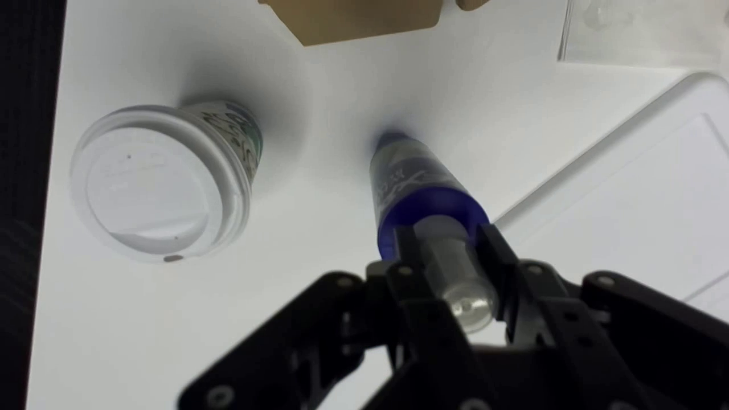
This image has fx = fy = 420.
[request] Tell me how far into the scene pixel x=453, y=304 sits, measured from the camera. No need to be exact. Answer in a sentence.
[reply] The range from the camera to pixel x=453, y=304 is 5 inches.
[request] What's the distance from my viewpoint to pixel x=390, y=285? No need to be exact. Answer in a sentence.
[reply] The depth of pixel x=390, y=285 is 5 inches.
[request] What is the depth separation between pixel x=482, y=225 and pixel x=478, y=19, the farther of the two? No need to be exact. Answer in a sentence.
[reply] Pixel x=478, y=19 is more remote from the camera than pixel x=482, y=225 by 5 inches.
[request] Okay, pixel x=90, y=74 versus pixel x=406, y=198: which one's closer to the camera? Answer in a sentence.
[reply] Pixel x=90, y=74 and pixel x=406, y=198 differ in depth, and the closer of them is pixel x=406, y=198.
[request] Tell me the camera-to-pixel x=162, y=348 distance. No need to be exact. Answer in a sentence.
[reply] In camera coordinates, pixel x=162, y=348 has a depth of 16 inches.
